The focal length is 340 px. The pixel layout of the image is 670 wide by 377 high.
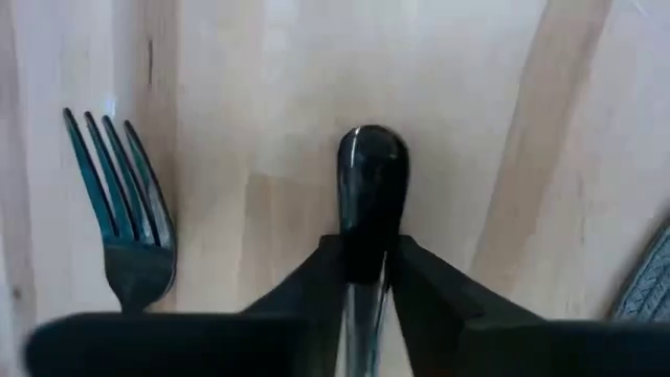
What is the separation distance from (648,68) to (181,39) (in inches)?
3.87

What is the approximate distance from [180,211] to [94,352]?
5.5 centimetres

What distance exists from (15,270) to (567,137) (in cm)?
14.9

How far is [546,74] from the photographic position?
69 millimetres

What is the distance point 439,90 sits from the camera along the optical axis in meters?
0.072

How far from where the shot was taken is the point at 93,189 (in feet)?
0.276

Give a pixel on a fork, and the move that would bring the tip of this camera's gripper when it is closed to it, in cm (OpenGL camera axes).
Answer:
(119,214), offset (-6.6, 1.3, 2.3)

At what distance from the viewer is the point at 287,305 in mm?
61

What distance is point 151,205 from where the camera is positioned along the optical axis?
0.280 feet

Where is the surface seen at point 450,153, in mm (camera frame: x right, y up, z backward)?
(25, 9, -76)

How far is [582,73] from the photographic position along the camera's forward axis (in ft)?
0.224

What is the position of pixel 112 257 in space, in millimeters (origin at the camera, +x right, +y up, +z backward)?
(-60, -17, -90)

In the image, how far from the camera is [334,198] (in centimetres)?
8.2

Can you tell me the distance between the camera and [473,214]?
80 millimetres

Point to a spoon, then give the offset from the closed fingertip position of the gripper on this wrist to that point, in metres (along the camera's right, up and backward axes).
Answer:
[371, 189], offset (-0.002, 0.020, 0.030)

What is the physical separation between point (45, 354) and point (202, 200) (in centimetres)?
5.2

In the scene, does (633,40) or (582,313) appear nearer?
(633,40)
